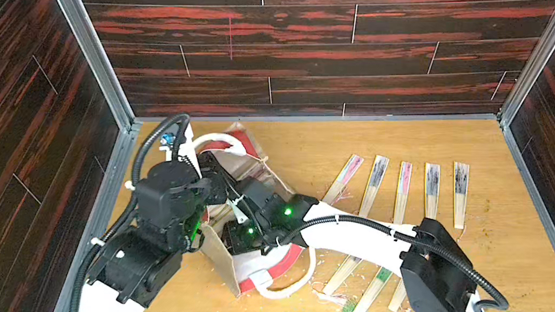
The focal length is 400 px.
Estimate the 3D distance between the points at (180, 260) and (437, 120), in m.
0.95
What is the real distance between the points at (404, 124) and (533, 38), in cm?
40.7
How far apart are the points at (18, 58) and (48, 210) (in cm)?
32.8
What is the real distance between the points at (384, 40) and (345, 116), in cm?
28.9
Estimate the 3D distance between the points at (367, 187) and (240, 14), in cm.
54.3
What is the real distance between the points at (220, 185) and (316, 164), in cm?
53.7
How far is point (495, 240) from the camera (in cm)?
95.9
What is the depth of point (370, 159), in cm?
111.0
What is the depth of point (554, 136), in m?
1.02
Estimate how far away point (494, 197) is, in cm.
104.3
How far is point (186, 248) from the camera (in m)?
0.53
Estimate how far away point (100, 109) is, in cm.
112.2
